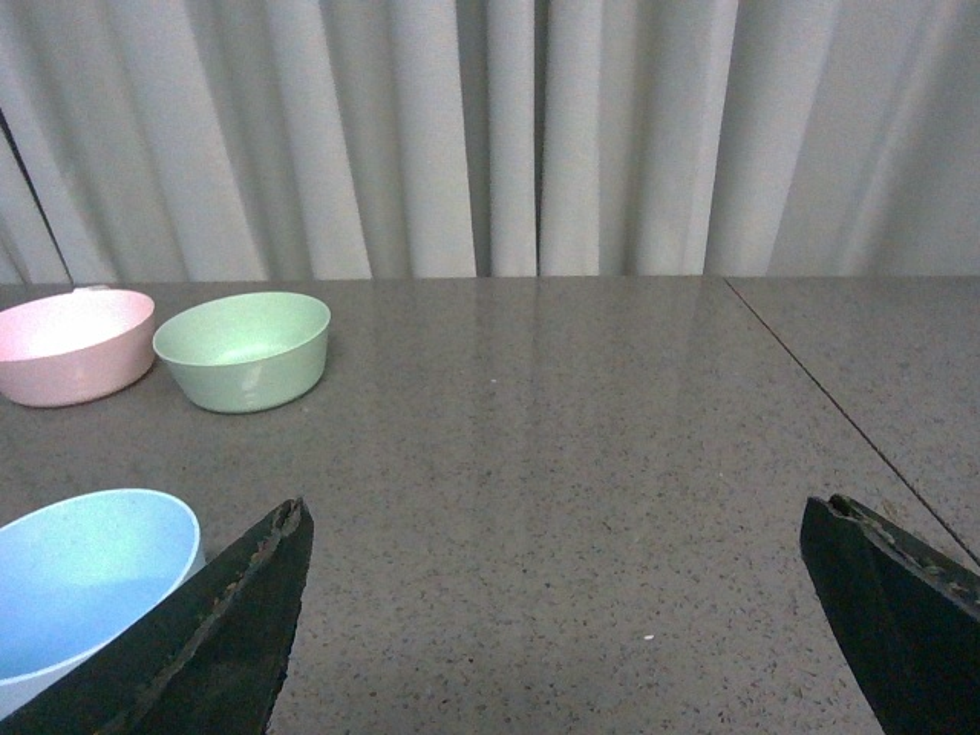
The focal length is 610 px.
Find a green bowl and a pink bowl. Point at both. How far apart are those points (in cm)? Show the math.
Green bowl: pixel (233, 351), depth ≈ 47.4 cm
Pink bowl: pixel (58, 359), depth ≈ 39.3 cm
Offset in the image plane ≈ 8.1 cm
Depth offset = 47.4 - 39.3 = 8.1 cm
Distance = √(offset in the image plane² + depth offset²) = √(8.1² + 8.1²) = 11.5 cm
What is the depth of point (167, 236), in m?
0.637
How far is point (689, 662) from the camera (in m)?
0.246
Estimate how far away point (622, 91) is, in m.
0.563
